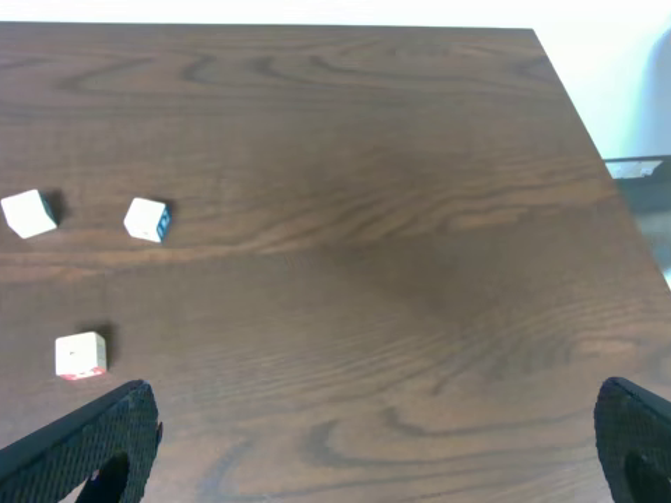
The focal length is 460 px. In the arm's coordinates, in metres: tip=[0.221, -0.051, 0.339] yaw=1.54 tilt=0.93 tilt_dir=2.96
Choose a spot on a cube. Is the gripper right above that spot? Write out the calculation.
Cube: at (80, 348)
Spot straight below the gripper: (293, 471)
Gap right in the image ≈ -0.188 m
Gap up in the image ≈ 0.089 m
Image right, in the arm's axes = (cos(yaw), sin(yaw)) = (cos(1.54), sin(1.54)) = (0.031, 1.000)
Image up, in the arm's axes = (-sin(yaw), cos(yaw)) = (-1.000, 0.031)
Move = gap right × image right + gap up × image up = -0.188 × (0.031, 1.000) + 0.089 × (-1.000, 0.031) = (-0.095, -0.185) m
Goal = tip + move = (0.221, -0.051) + (-0.095, -0.185) = (0.126, -0.236) m
Length of the move = √((-0.095)² + (-0.185)²) = 0.208 m
Lined up (within 0.02 m)? 0.208 ≥ 0.02, so no
